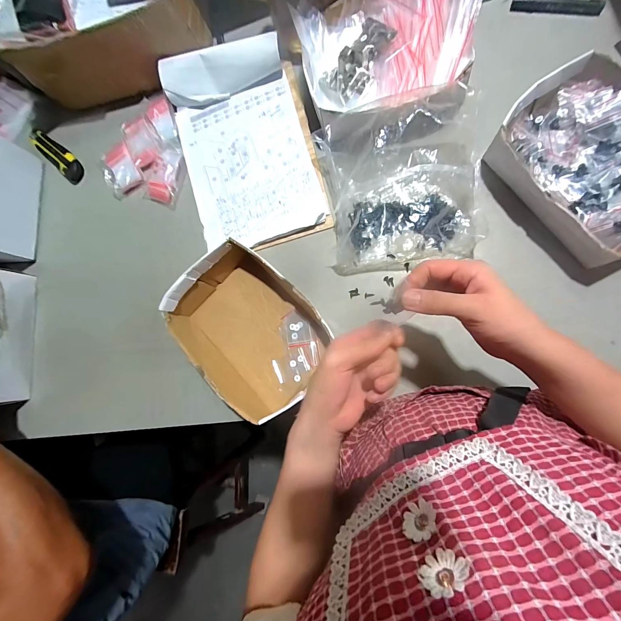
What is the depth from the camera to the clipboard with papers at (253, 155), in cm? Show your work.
Edge pixels: (214, 46), (270, 243)
Physical span across the view ≈ 34.9 cm
Span in pixels = sqrt((270 - 214)^2 + (243 - 46)^2) = 205 px
Focal length ≈ 290 px
Distance from the camera = focal length * physical span / span in pixels = 290 * 34.9 / 205 = 49.4 cm
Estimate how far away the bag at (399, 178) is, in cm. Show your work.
Edge pixels: (402, 104), (401, 270)
Physical span across the view ≈ 23.9 cm
Span in pixels = sqrt((402 - 401)^2 + (270 - 104)^2) = 166 px
Distance from the camera = focal length * physical span / span in pixels = 290 * 23.9 / 166 = 41.8 cm
